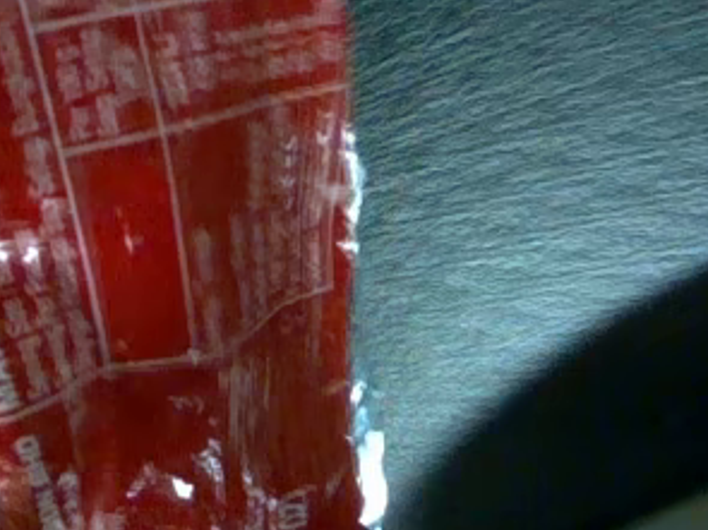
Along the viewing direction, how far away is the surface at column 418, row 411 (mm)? 108 mm
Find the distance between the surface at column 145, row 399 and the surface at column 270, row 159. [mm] 23 mm
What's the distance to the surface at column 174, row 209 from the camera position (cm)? 6.1 cm
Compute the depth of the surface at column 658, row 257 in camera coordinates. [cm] 9.8 cm
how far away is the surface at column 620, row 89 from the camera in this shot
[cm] 8.7 cm
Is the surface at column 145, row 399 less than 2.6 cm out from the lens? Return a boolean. false
